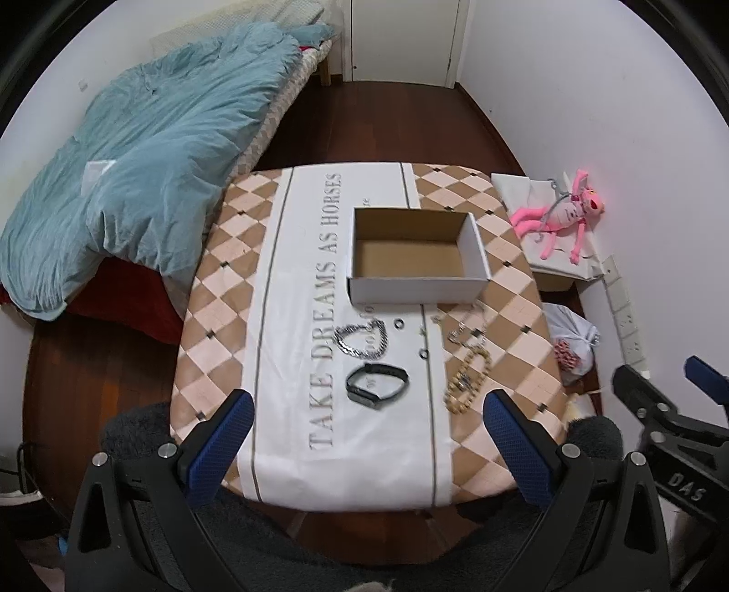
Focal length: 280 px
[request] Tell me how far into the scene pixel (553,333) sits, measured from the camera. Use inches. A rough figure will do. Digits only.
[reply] 27
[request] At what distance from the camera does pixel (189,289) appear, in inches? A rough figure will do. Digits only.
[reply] 16
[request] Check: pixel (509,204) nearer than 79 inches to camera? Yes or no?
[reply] yes
